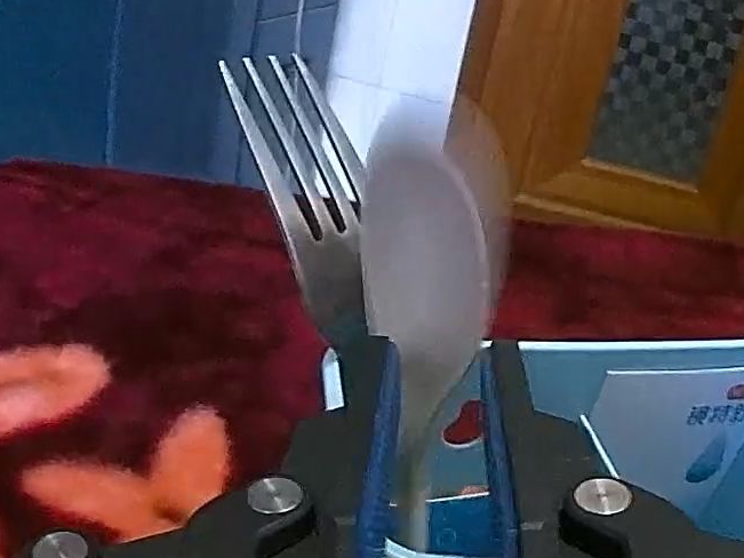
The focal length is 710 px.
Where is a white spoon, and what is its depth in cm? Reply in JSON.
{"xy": [425, 240], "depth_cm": 11.8}
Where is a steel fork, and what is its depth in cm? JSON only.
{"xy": [303, 183], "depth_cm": 13.5}
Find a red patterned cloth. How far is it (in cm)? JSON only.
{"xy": [63, 309], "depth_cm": 27.0}
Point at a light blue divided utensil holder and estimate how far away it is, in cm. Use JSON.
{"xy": [703, 423], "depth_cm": 17.8}
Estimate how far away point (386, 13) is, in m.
1.516
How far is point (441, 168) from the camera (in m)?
0.116
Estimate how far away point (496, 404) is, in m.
0.101
